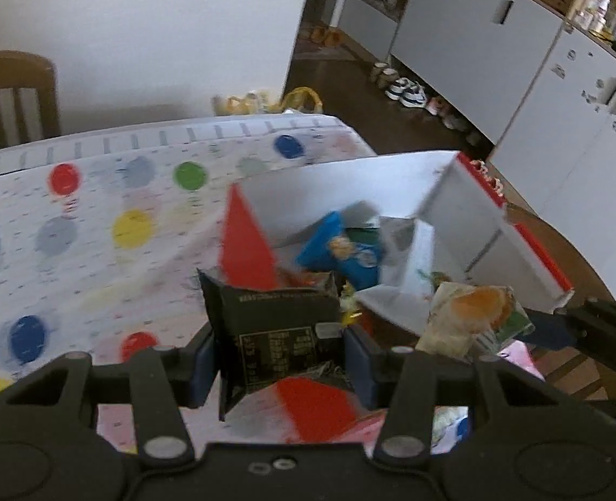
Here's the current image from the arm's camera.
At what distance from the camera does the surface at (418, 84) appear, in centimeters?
228.0 centimeters.
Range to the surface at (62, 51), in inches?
32.9 inches.
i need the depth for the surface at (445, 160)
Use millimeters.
440 millimeters.
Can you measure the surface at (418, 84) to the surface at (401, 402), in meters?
2.531 meters.
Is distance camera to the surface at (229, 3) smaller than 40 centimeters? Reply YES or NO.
NO.
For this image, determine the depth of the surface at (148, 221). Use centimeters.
39.8 centimeters.
